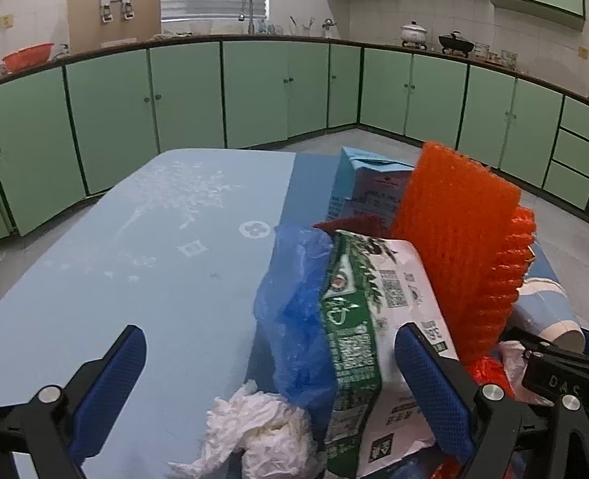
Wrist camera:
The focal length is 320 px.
distance from camera to the spot at column 177, row 46:
4.4 feet
the spot at column 77, row 106 observed depth:
3.7 feet
depth to the spot at column 156, row 48:
4.2 feet
the spot at column 214, row 206 z-depth:
1.2 feet
